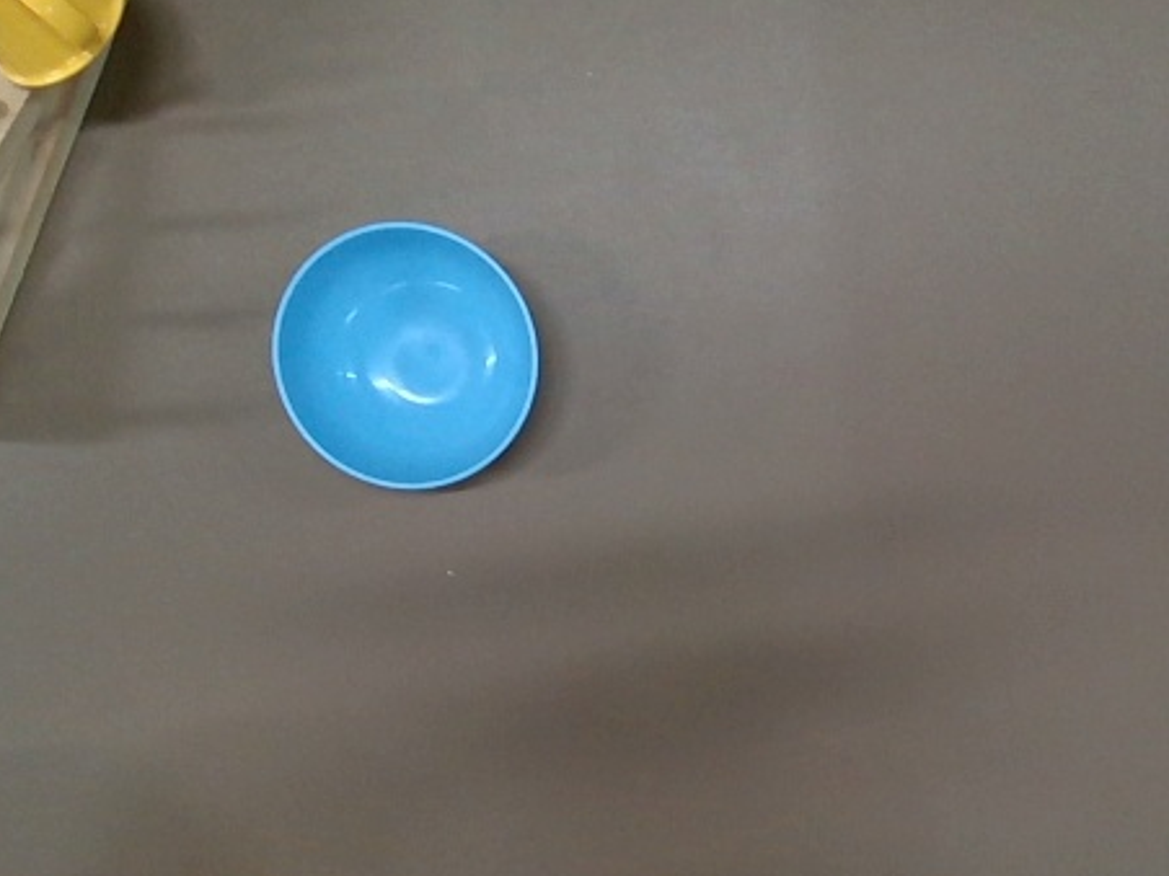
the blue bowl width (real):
5.3 inches
